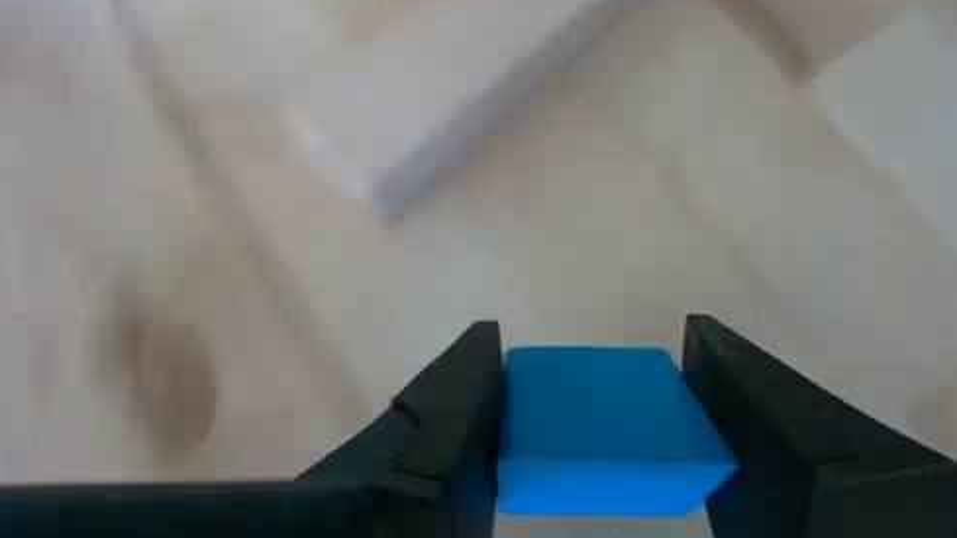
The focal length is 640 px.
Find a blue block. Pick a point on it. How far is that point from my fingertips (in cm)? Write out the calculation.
Where the fingertips would meet: pixel (593, 354), depth ~ 11.0 cm
Blue block: pixel (603, 454), depth ~ 8.6 cm
Forward = object depth - fingertip depth = 8.6 - 11.0 = -2.4 cm
Right of the fingertips ~ -0.1 cm
Down from the fingertips ~ 0.9 cm
Distance = sqrt(forward**2 + right**2 + down**2) = sqrt((-2.4)**2 + (-0.1)**2 + 0.9**2) = 2.6 cm
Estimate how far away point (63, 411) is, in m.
0.13
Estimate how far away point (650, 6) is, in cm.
17.1
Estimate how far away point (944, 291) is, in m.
0.14
